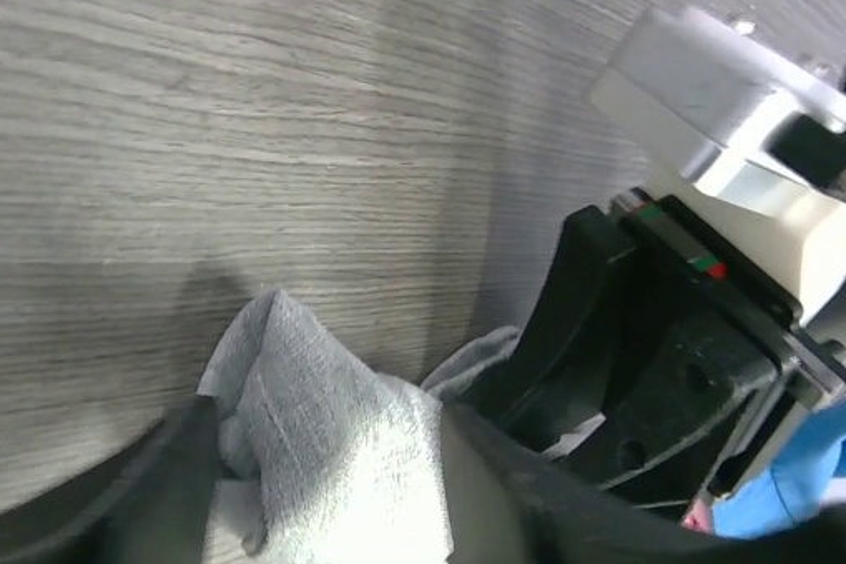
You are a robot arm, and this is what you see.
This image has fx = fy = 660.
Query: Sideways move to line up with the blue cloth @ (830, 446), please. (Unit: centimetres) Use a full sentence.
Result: Centering the tool tip on the blue cloth @ (830, 446) calls for a sideways translation of 27.9 cm to the right.
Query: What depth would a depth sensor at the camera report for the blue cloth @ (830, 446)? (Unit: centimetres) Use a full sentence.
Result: The blue cloth @ (830, 446) appears at a camera distance of 36.3 cm.
